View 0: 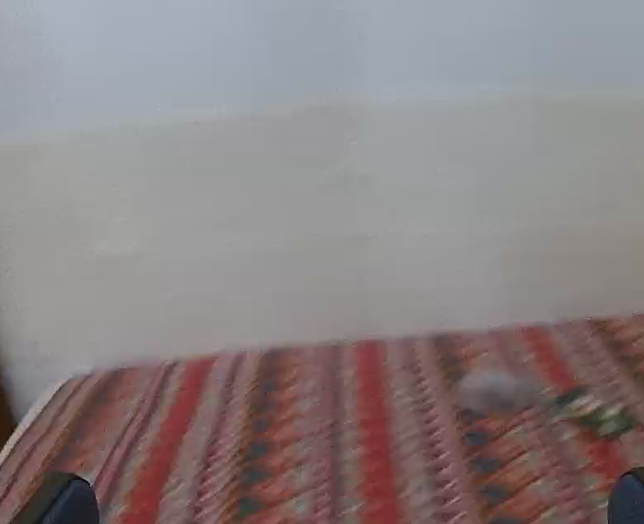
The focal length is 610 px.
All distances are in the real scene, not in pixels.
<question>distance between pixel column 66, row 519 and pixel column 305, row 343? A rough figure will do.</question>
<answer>About 762 millimetres, straight-line.</answer>
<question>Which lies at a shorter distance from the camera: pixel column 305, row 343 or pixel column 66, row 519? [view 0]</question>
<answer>Pixel column 66, row 519 is closest.</answer>
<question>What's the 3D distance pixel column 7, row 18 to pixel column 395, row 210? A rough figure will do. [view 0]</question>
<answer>It comes to 587 millimetres.</answer>
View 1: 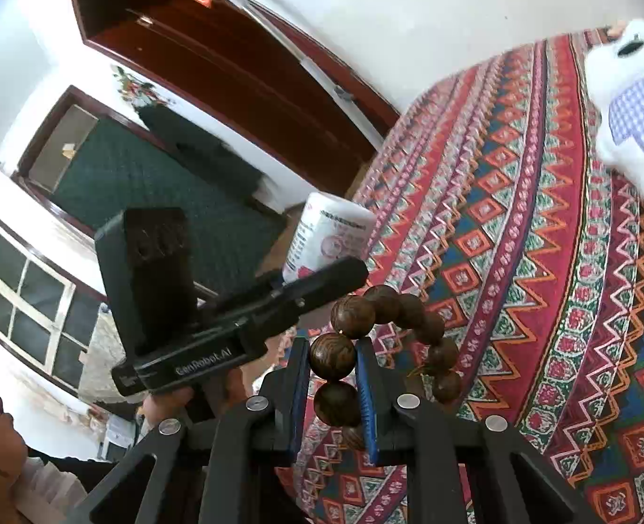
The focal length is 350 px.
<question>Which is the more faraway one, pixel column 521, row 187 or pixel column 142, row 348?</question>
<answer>I'd go with pixel column 521, row 187.</answer>
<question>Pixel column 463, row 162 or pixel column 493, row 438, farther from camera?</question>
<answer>I think pixel column 463, row 162.</answer>
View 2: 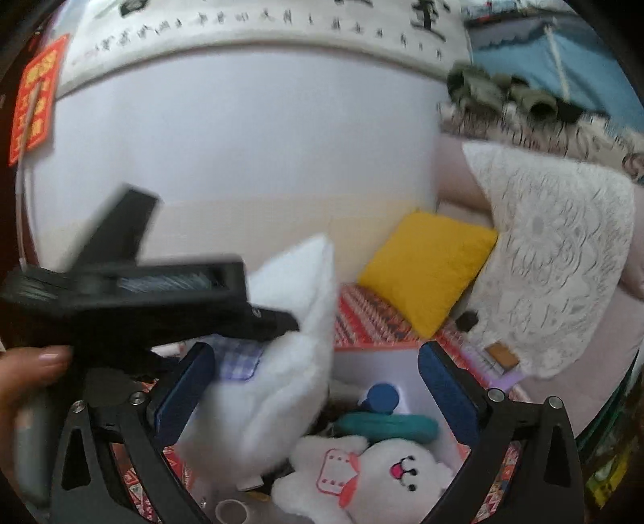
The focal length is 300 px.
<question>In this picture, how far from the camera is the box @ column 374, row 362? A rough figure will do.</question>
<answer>Approximately 503 millimetres.</answer>
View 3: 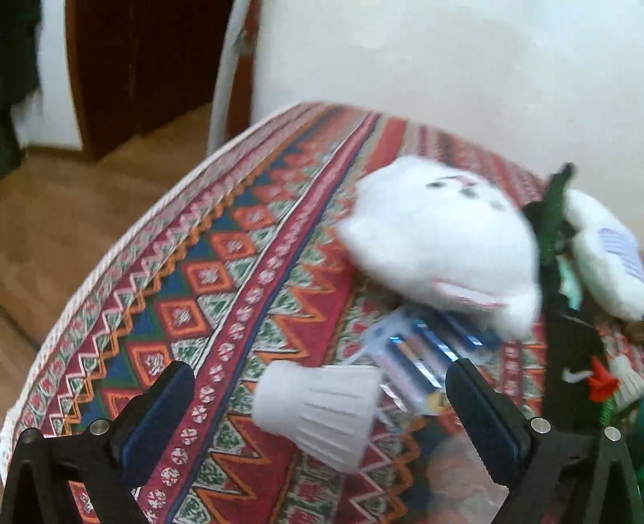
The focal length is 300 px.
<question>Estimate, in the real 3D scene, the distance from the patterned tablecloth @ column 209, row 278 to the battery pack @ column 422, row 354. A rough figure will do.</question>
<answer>180 millimetres</answer>
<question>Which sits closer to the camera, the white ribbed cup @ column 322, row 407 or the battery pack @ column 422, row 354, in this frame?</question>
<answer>It looks like the white ribbed cup is nearer.</answer>
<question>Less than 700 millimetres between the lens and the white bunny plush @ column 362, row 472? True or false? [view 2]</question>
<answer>true</answer>
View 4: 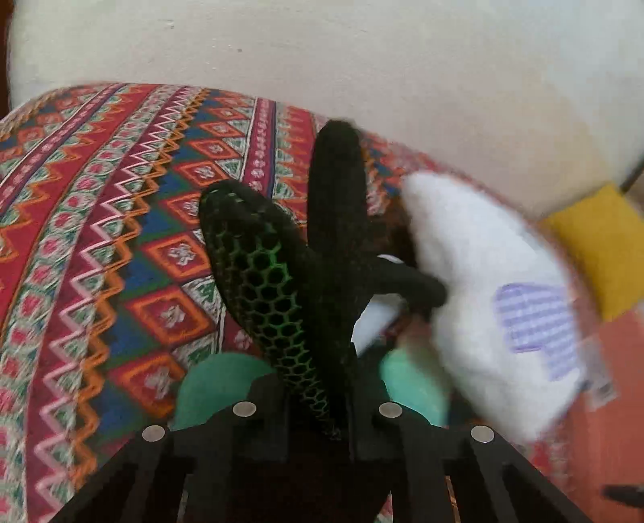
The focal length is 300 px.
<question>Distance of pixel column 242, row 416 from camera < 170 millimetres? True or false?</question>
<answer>true</answer>
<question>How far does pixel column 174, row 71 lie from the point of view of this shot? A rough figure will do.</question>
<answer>About 326 millimetres.</answer>
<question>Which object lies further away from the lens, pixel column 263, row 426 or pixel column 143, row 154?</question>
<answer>Pixel column 143, row 154 is the more distant one.</answer>
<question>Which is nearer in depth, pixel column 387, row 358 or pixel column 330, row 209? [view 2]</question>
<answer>Going with pixel column 387, row 358.</answer>
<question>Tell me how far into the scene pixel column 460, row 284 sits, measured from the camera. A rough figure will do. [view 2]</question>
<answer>Close to 723 millimetres.</answer>
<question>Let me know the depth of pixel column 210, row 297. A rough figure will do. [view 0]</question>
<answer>Looks like 826 millimetres.</answer>
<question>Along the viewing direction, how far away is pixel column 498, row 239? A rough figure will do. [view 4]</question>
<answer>Its depth is about 168 millimetres.</answer>
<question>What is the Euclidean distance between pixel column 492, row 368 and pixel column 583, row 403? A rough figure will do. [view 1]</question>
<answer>About 66 millimetres.</answer>
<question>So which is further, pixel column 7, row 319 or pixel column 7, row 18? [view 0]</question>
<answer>I'd go with pixel column 7, row 319.</answer>
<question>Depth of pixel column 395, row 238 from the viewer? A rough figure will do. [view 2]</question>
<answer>Around 929 millimetres.</answer>
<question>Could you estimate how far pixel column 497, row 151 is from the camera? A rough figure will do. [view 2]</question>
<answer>Roughly 609 millimetres.</answer>
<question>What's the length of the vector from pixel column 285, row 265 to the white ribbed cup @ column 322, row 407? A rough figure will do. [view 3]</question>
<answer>144 millimetres or so.</answer>
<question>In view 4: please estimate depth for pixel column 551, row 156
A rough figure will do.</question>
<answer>About 530 millimetres from the camera.</answer>
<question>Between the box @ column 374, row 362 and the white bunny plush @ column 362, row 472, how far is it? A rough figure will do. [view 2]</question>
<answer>About 227 millimetres, straight-line.</answer>
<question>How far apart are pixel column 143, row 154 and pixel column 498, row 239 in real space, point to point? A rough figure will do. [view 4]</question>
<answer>About 262 millimetres, straight-line.</answer>
